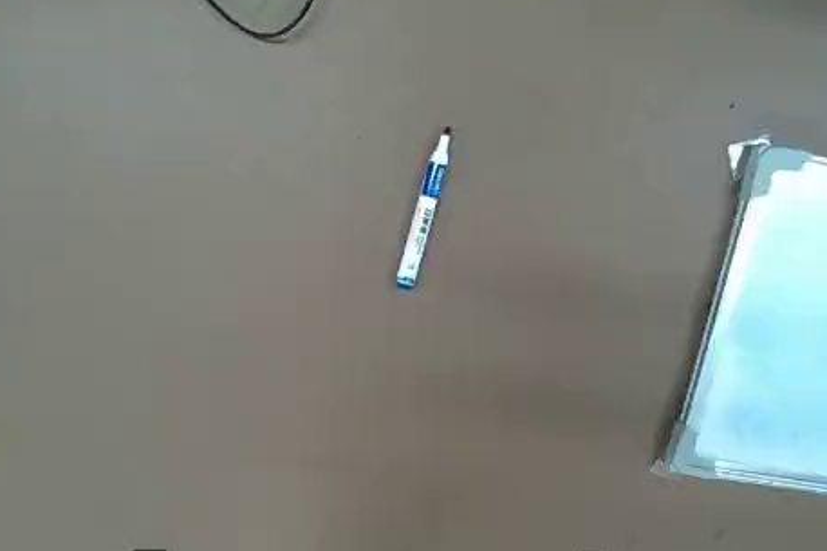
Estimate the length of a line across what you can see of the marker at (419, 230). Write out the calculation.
Actual size ≈ 13.8 cm
Edges: (404, 288), (448, 126)
Size in the image = √((448 - 404)² + (288 - 126)²) = 168 px
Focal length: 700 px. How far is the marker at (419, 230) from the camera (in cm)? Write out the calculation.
Distance from the camera = focal length × actual size / size in the image = 700 × 13.8 / 168 = 57.5 cm
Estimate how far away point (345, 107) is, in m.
0.57
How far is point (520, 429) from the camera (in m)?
0.64
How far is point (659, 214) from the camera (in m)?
0.60
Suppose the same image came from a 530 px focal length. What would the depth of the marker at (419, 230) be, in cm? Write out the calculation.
Distance from the camera = focal length × actual size / size in the image = 530 × 13.8 / 168 = 43.5 cm
